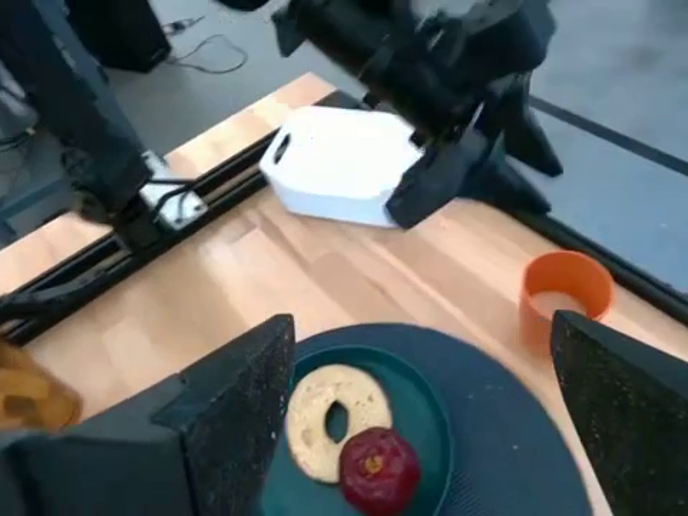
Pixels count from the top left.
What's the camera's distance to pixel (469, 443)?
The depth is 0.425 m.
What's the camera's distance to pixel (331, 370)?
The depth is 0.477 m.
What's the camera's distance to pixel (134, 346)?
The depth is 0.571 m.
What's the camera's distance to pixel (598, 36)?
The depth is 2.144 m.
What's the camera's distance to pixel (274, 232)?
The depth is 0.641 m.
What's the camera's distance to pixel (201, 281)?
The depth is 0.612 m.
